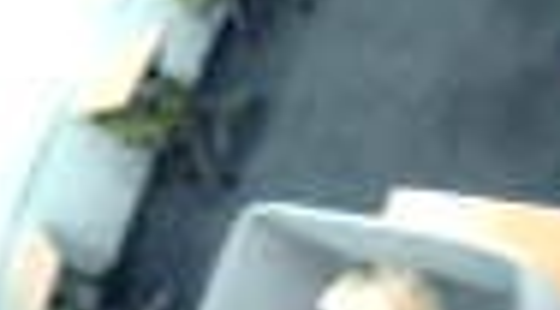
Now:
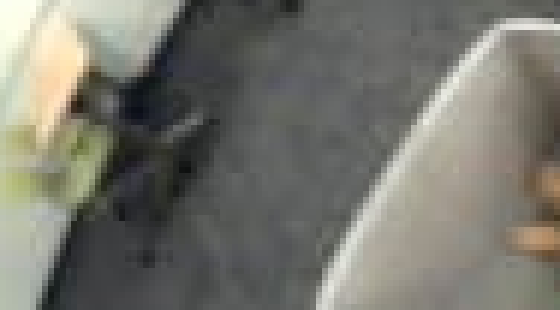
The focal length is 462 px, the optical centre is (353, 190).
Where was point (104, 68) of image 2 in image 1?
[75, 264]
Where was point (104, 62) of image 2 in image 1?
[75, 259]
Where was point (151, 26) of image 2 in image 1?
[113, 220]
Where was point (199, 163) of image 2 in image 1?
out of view
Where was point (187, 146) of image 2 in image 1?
out of view
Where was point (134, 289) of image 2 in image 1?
out of view
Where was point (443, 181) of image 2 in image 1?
out of view
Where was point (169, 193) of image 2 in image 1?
out of view
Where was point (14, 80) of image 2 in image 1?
out of view
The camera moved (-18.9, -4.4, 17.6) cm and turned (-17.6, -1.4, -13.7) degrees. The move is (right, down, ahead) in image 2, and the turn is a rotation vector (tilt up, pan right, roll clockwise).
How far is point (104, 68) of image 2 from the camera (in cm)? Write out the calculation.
In image 1: (75, 264)
Lens distortion: too large to triangulate
Depth ≈ 255.4 cm
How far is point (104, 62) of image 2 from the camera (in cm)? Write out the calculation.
In image 1: (75, 259)
Lens distortion: too large to triangulate
Depth ≈ 253.9 cm
